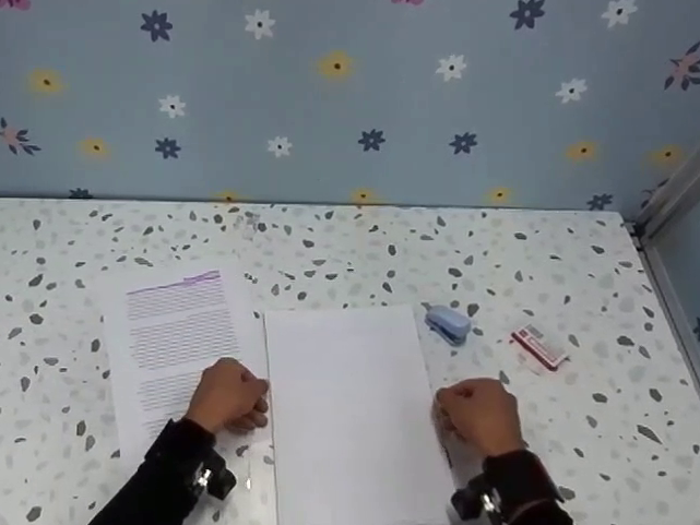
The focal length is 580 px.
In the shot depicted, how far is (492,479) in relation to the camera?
0.617 meters

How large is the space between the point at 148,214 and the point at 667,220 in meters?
0.821

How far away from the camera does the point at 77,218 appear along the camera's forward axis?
856mm

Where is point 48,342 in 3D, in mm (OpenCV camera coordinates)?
(-411, 107, 722)

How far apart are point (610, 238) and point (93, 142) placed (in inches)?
31.79

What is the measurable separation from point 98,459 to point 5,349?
0.212 meters

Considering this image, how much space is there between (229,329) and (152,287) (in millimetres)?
132

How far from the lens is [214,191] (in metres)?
0.908

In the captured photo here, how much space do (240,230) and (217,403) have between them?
0.353m

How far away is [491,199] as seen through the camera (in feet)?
3.243

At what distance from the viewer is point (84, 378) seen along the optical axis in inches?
27.60

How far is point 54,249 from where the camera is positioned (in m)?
0.815

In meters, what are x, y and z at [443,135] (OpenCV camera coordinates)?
(0.126, -0.177, 0.879)

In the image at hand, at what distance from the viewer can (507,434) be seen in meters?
0.632

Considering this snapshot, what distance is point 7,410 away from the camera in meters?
0.656

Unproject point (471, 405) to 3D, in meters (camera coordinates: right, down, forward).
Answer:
(0.136, 0.166, 0.686)

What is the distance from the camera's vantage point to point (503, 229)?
0.979 m
